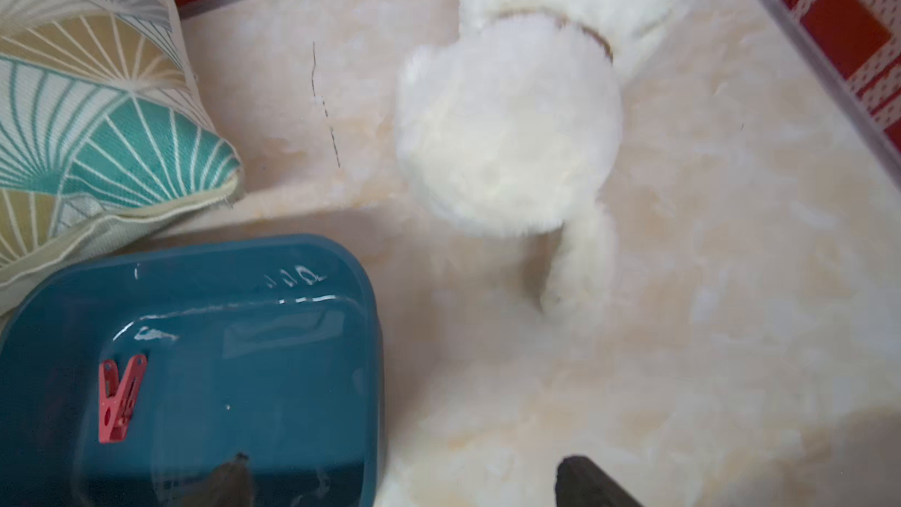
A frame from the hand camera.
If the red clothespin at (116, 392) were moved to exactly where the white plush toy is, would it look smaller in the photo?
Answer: No.
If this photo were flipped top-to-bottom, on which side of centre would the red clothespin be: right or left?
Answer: Left.
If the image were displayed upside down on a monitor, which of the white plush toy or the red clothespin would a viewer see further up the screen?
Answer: The red clothespin.
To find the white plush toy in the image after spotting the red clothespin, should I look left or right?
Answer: Right.
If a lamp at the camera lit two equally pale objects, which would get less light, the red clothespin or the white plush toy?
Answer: The red clothespin.
